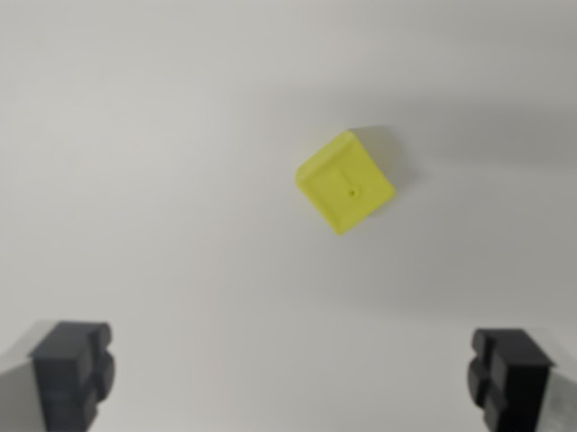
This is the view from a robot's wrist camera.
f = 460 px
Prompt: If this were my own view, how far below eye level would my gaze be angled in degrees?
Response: Approx. 76 degrees.

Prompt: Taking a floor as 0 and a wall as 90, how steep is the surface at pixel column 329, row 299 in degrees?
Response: Approx. 0 degrees.

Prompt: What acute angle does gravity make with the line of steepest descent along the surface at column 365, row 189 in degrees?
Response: Approx. 79 degrees.

